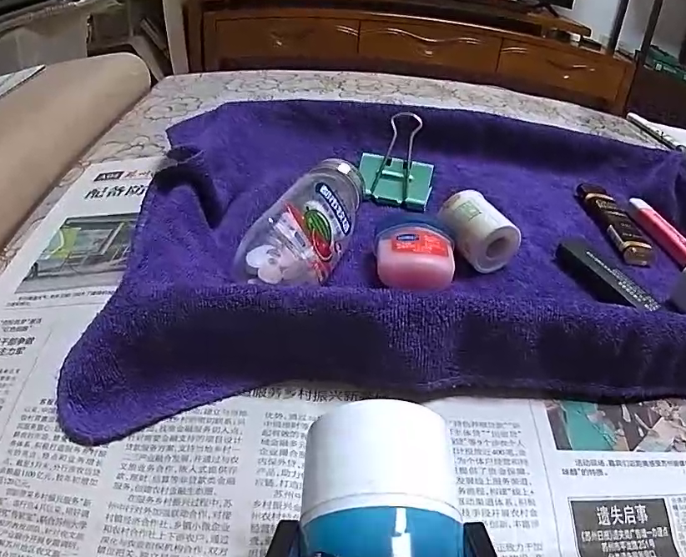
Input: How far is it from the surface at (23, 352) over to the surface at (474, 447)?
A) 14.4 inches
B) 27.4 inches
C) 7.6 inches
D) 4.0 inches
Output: C)
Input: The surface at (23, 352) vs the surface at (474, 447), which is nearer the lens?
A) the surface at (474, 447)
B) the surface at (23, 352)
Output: A)
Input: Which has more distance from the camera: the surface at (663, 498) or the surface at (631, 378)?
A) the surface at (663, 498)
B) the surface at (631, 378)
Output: B)
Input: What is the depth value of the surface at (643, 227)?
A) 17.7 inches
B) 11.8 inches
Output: B)
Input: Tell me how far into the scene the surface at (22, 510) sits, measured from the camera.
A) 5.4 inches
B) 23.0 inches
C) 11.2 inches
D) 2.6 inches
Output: A)
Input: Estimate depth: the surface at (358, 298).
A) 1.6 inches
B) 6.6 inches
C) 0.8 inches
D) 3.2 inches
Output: B)
